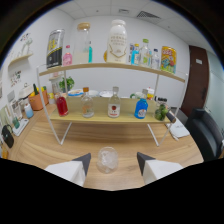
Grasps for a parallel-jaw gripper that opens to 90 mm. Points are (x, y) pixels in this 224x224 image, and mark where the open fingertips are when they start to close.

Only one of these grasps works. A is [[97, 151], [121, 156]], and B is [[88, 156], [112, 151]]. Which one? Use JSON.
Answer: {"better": "A", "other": "slips"}

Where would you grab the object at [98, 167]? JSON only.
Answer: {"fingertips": [[94, 160], [120, 161]]}

